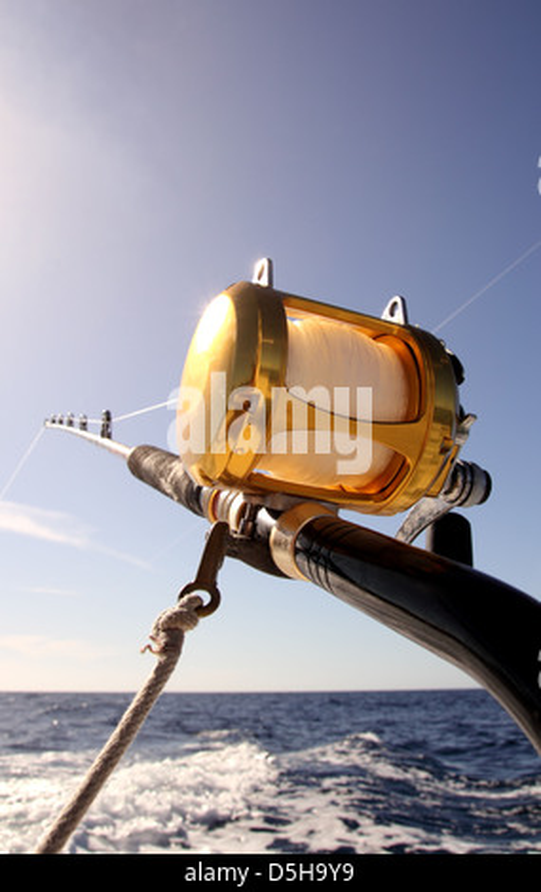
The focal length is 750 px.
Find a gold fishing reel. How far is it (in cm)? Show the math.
Position in the image: (317, 401)
Edges: (185, 371), (466, 435)
Span in the image = √((466 − 185)² + (435 − 371)²) = 288 px
True span ≈ 17.3 cm
Distance = focal length × true span / span in the image = 750 × 17.3 / 288 = 45.1 cm
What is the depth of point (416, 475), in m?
0.46
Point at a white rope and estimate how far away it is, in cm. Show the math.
Position in the image: (130, 720)
Edges: (52, 853), (196, 594)
Span in the image = √((196 − 52)² + (853 − 594)²) = 296 px
True span ≈ 16.1 cm
Distance = focal length × true span / span in the image = 750 × 16.1 / 296 = 40.8 cm
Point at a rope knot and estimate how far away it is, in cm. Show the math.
Position in the image: (173, 625)
Edges: (152, 651), (198, 596)
Span in the image = √((198 − 152)² + (651 − 596)²) = 72 px
True span ≈ 4.1 cm
Distance = focal length × true span / span in the image = 750 × 4.1 / 72 = 42.7 cm
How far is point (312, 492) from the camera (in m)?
0.46
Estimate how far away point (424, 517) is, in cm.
51.9
